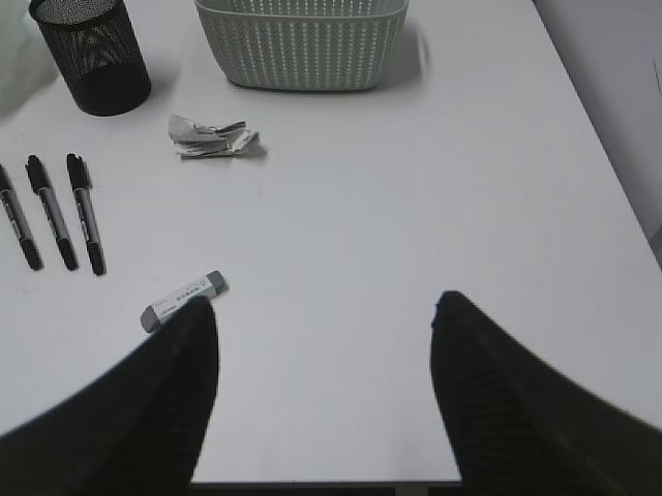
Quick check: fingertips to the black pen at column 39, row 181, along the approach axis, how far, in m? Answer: 0.322 m.
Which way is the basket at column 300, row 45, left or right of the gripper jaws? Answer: Left.
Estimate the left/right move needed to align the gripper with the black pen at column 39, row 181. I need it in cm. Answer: Left 24.0 cm.
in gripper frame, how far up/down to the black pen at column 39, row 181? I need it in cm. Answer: Down 7.0 cm.
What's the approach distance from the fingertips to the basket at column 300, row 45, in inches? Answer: 15.7 in.
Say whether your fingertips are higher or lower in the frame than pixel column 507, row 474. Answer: Higher.
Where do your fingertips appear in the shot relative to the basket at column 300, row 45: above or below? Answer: Below.
